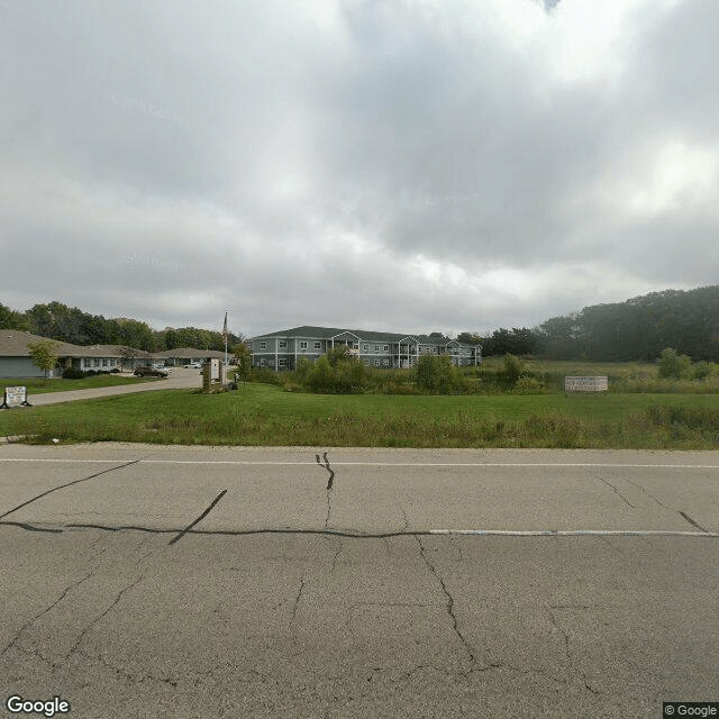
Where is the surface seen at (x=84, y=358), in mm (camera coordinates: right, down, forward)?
(-38561, -79, 54219)

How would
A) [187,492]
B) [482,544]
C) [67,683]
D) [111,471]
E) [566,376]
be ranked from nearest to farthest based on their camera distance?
[67,683] < [482,544] < [187,492] < [111,471] < [566,376]

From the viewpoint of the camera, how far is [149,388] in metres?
32.1

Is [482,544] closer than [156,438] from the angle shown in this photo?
Yes

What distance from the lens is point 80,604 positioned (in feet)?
10.5

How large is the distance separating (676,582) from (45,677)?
5073 mm

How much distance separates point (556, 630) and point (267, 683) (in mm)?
2144

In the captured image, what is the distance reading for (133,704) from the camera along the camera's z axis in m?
2.27

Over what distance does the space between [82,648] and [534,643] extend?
10.5 ft

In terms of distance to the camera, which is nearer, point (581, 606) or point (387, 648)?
point (387, 648)

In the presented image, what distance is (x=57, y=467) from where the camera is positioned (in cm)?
768

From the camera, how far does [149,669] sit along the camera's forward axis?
254 centimetres

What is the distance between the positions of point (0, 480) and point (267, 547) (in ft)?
19.3

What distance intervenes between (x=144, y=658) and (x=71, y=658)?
1.59ft

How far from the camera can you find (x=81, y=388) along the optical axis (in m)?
31.1

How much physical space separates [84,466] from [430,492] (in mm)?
6883

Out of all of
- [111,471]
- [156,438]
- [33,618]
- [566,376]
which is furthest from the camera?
[566,376]

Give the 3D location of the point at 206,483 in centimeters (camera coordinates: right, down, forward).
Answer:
(-266, 216, 671)

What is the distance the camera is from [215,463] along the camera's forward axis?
27.0 feet

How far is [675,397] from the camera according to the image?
89.5ft

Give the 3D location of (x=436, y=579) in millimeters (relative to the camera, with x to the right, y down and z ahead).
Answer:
(729, 2079, 3656)

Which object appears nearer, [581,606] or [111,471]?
[581,606]

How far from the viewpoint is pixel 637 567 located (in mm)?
3867
